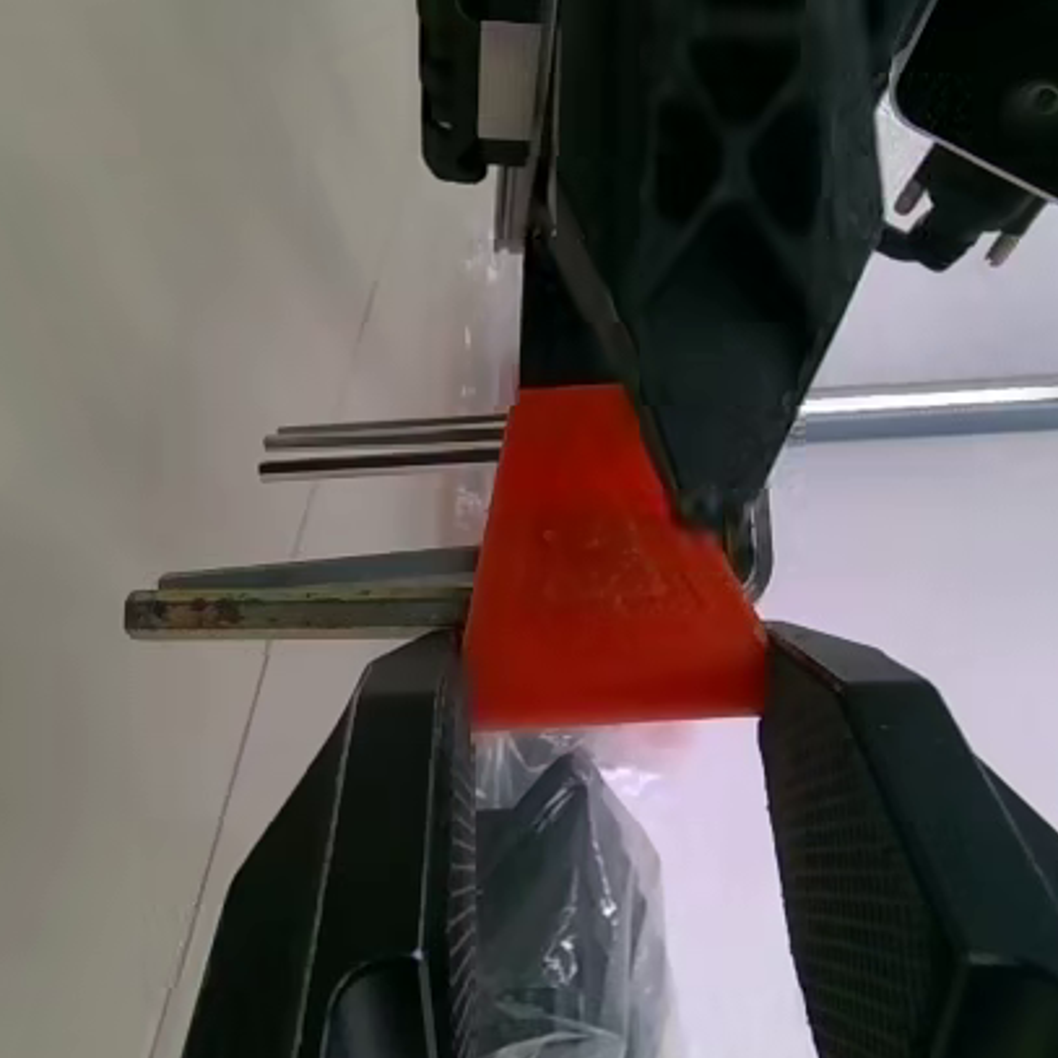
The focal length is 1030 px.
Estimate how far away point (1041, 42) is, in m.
0.13
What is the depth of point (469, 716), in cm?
9.3
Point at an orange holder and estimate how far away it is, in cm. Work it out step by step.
Pixel: (609, 591)
Endpoints: (480, 561), (721, 549)
Span in pixels = sqrt((721 - 480)^2 + (561 - 549)^2) = 241 px
Real span: about 2.4 cm
Depth = focal length * real span / span in pixels = 1030 * 2.4 / 241 = 10.3 cm
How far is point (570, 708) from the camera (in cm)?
9.5
